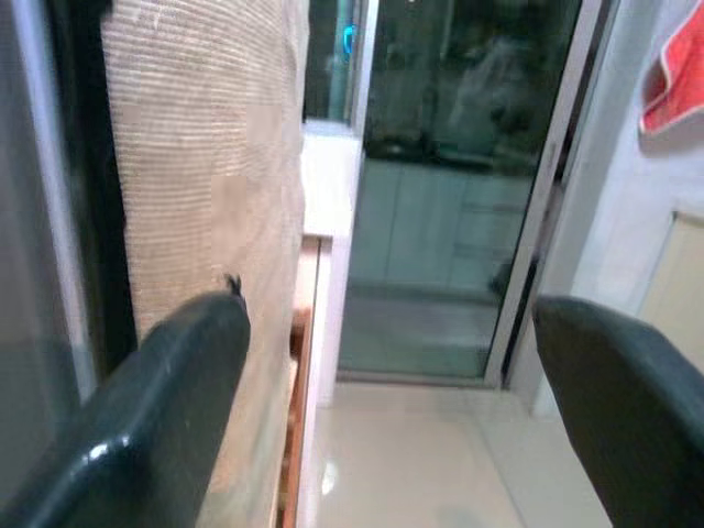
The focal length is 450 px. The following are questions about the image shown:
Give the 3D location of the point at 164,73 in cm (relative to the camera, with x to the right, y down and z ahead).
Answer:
(-4.3, -4.4, 9.9)

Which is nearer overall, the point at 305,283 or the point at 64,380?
the point at 64,380

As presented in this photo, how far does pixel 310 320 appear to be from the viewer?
0.675 m

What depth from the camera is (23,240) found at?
101 millimetres

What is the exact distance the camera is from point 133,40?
0.304 feet

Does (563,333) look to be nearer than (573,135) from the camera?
Yes

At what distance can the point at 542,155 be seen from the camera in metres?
1.151

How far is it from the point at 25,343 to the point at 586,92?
4.115ft

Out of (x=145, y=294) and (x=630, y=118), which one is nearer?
(x=145, y=294)

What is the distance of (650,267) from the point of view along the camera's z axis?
3.847 feet

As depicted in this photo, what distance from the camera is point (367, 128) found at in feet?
3.923

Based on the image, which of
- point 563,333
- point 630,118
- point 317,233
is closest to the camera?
point 563,333

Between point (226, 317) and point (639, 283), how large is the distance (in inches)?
53.41

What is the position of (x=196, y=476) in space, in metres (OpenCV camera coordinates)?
(-0.027, 0.035, 0.074)

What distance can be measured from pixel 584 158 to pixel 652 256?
1.042 ft

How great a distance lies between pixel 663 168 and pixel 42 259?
1282 mm

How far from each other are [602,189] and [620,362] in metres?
1.172

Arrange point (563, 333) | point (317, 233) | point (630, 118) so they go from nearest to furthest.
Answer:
point (563, 333), point (317, 233), point (630, 118)

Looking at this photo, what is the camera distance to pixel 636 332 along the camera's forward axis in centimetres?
7.4

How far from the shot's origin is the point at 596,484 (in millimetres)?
79

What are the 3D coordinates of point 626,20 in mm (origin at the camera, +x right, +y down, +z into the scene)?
(611, -565, 998)

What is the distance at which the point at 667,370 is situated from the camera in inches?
2.57

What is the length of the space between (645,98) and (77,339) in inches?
47.32
